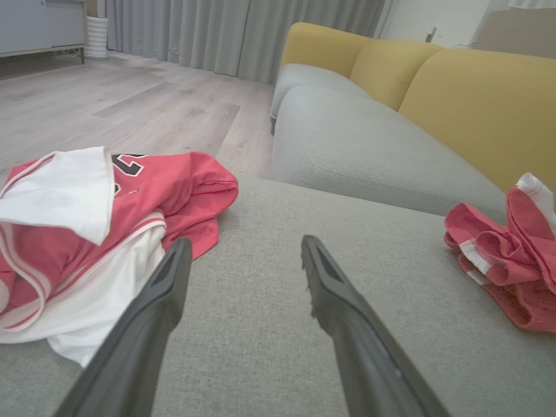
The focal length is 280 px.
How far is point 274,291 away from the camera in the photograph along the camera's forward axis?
9.15 inches

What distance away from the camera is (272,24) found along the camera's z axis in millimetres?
3245

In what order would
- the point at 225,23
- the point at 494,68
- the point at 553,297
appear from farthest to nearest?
the point at 225,23
the point at 494,68
the point at 553,297

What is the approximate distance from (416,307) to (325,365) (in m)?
0.111

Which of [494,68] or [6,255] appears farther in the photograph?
[494,68]

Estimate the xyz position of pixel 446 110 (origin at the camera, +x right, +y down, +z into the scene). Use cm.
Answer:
(65.4, -38.4, 118.6)

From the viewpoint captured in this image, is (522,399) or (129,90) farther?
(129,90)

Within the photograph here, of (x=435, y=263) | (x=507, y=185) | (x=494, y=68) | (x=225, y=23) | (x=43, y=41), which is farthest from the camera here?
(x=225, y=23)

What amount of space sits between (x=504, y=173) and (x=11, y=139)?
1.738m

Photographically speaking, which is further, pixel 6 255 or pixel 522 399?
pixel 522 399

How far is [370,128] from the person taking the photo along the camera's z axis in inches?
35.56

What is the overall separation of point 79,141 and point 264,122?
1220 mm

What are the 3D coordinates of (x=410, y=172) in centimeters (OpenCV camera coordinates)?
(30.0, -8.1, 68.3)

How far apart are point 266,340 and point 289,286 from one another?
0.183 feet

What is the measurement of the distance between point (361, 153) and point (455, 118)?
65.2cm

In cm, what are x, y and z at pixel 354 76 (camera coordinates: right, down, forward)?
(62.7, -109.6, 246.0)

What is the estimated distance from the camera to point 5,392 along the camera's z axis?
0.421 feet

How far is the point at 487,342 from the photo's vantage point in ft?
0.793

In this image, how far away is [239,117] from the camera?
6.631ft

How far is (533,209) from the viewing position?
304 mm

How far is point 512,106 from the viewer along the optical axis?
88.5 cm

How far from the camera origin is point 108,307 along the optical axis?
0.566 feet

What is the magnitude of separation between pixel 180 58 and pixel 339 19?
185.5 centimetres
